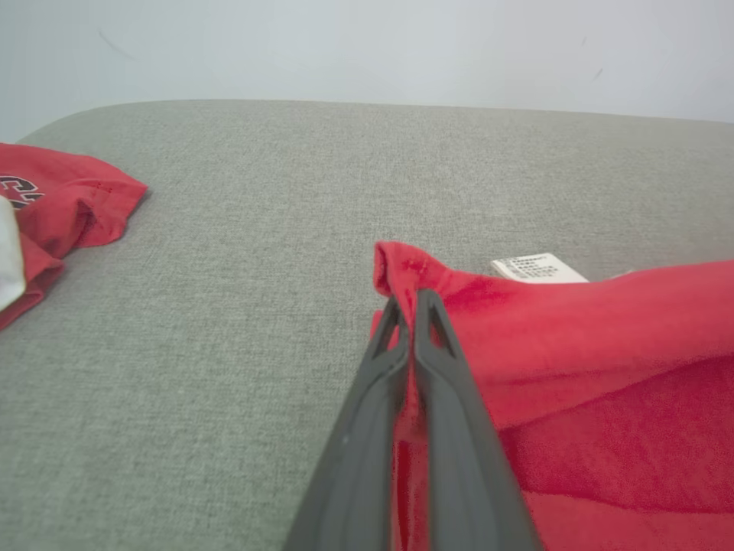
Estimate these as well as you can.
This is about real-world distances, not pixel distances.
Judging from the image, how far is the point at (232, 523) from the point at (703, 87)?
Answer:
That's roughly 659 millimetres.
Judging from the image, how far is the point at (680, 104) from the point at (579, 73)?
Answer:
That's roughly 156 millimetres.
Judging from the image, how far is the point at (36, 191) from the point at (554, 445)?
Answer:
That's roughly 277 millimetres.
